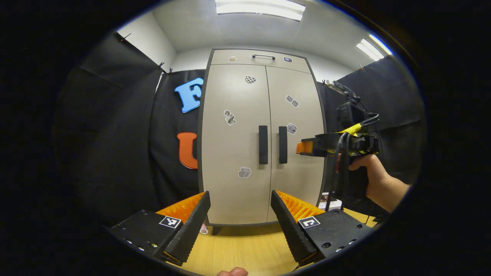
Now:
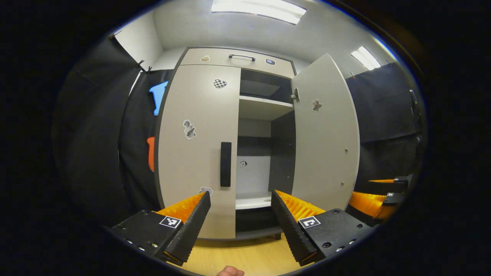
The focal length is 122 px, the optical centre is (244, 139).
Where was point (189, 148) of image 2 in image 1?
[230, 133]
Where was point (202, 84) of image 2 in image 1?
[235, 80]
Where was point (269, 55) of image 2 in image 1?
[285, 53]
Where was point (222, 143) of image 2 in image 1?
[260, 126]
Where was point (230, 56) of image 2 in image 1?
[253, 56]
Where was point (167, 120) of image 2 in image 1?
[208, 112]
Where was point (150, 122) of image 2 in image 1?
[178, 119]
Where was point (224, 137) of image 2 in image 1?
[261, 122]
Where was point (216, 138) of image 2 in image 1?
[253, 123]
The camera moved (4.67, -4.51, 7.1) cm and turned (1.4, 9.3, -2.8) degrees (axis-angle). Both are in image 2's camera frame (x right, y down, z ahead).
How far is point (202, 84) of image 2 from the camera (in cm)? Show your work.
Same point in image 1: (235, 80)
Lens distortion: too large to triangulate
Depth by eye ≈ 34.7 cm
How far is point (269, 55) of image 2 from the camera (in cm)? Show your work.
Same point in image 1: (285, 53)
Lens distortion: too large to triangulate
Depth by eye ≈ 44.1 cm
